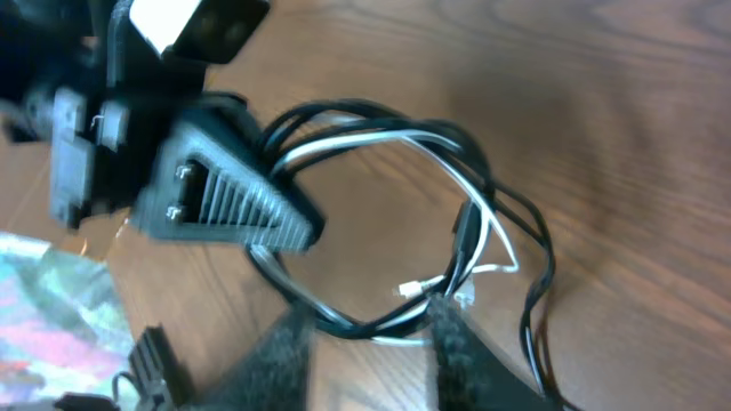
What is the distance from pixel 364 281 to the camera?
0.405 meters

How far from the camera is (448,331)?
0.075 metres

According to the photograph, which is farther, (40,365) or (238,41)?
(40,365)

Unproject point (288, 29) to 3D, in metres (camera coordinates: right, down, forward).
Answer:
(-0.145, -0.342, 0.723)

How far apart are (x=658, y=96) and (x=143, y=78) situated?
37.0 centimetres

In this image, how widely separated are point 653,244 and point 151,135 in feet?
1.076

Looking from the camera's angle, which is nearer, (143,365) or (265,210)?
(265,210)

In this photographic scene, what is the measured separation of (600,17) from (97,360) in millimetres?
1241

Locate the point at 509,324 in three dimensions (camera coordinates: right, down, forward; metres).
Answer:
(0.122, 0.100, 0.306)

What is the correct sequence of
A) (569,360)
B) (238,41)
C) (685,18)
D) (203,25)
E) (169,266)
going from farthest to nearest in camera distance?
(169,266), (685,18), (569,360), (238,41), (203,25)

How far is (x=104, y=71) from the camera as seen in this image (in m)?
0.181

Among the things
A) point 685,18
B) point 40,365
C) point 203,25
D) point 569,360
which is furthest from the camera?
point 40,365

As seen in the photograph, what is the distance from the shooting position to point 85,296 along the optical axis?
876 mm

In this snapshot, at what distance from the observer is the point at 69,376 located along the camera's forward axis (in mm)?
923

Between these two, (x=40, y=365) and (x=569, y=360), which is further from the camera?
(x=40, y=365)

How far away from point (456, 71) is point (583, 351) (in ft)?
1.039

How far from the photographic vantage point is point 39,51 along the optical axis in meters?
0.187

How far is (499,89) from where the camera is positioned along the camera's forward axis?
15.45 inches

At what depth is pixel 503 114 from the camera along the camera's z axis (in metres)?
0.380

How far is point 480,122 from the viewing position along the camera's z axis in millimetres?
392

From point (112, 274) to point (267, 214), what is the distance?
0.812 m

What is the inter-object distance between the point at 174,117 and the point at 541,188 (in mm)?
297

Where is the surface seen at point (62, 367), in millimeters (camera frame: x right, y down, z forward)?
(-739, 403, 905)
